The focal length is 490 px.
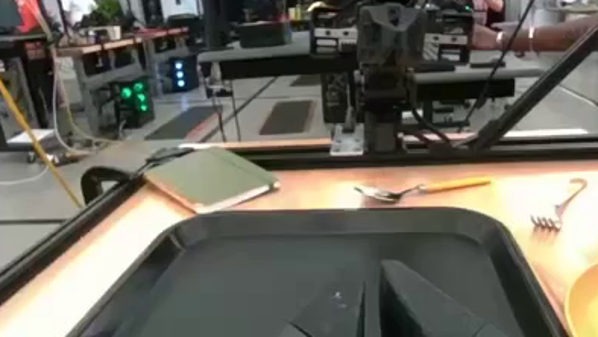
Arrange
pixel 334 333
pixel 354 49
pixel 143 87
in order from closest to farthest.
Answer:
pixel 334 333 < pixel 354 49 < pixel 143 87

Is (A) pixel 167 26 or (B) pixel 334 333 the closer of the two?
(B) pixel 334 333

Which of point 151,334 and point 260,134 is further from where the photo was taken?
point 260,134

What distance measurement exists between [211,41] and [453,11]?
74.7 cm

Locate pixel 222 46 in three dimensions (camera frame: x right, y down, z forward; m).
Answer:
(-0.182, -0.291, 1.214)

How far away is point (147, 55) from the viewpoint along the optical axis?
5428 mm

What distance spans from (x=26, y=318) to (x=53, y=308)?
22mm

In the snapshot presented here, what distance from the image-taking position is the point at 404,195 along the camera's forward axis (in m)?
0.62

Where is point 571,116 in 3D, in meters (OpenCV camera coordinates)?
(1.790, -0.345, 3.159)

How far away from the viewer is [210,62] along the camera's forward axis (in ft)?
3.93

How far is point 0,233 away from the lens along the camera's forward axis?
285.7 cm

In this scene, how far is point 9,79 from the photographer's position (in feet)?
14.18

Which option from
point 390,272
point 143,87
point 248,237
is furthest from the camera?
point 143,87

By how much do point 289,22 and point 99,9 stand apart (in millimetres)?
3895

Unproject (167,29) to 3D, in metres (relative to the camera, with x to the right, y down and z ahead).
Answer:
(-1.339, -1.416, 5.235)

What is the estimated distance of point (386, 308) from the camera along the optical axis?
0.298 ft

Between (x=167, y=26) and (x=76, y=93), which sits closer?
(x=76, y=93)

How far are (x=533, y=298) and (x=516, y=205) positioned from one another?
23.1 cm

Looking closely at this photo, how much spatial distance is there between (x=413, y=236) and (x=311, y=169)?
266mm

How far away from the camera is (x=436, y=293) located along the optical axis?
0.09 metres

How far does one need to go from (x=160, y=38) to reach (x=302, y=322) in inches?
222.33

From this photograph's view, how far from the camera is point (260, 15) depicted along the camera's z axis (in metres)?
1.23

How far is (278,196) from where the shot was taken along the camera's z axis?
2.136ft
